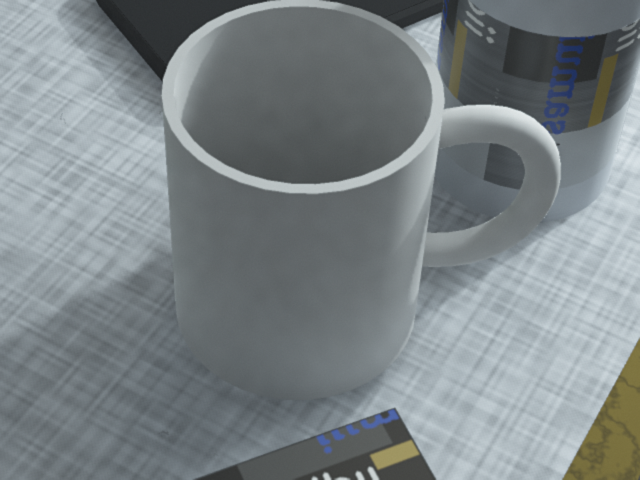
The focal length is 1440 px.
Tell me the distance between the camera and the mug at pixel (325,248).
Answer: Approximately 35.8 cm.
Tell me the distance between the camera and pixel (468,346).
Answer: Its depth is about 42.1 cm.
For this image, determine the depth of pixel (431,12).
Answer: Around 51.5 cm.
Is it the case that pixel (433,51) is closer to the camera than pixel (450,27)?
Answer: Nope.
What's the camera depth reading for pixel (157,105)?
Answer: Looks like 48.4 cm.
